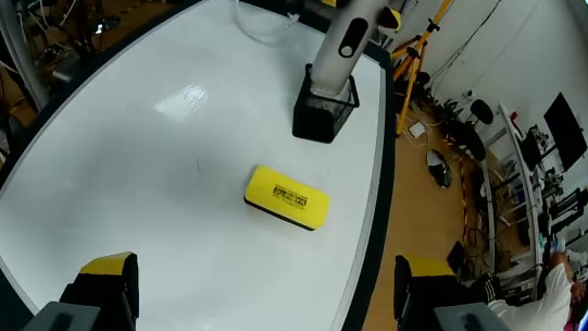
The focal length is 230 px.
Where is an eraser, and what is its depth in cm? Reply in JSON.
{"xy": [288, 198], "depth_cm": 29.1}
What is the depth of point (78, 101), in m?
0.313
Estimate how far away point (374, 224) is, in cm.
32.6
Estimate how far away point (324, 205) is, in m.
0.295
